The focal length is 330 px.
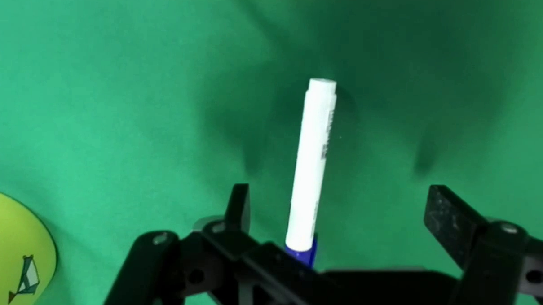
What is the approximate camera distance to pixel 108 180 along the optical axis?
17.9 cm

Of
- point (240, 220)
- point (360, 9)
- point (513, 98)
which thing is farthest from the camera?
point (513, 98)

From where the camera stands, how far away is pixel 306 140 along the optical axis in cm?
16.4

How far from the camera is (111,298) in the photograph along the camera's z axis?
0.08 meters

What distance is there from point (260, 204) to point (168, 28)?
0.10m

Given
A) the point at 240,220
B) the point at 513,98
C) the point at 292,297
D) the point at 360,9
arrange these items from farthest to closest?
1. the point at 513,98
2. the point at 360,9
3. the point at 240,220
4. the point at 292,297

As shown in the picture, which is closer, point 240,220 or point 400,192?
point 240,220

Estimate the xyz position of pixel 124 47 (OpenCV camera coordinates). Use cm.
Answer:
(-6.8, -4.9, 15.5)

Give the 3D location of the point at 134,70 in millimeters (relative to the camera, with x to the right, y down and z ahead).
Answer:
(-65, -39, 159)

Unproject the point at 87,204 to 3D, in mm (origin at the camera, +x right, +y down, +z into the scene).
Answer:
(-102, 29, 184)

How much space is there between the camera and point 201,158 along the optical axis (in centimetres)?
17.7

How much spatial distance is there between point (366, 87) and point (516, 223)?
0.14m

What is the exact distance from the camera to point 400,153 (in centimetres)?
18.2

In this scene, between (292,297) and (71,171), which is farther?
(71,171)

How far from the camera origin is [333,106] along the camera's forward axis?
0.16m

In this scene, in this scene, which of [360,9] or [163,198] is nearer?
[360,9]

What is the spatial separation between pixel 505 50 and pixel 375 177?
91 mm

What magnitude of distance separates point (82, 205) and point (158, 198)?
1.63 inches

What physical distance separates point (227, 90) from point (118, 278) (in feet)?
0.33

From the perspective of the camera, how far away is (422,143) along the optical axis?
0.18 metres

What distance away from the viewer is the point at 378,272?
0.09 m

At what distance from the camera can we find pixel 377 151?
0.18m
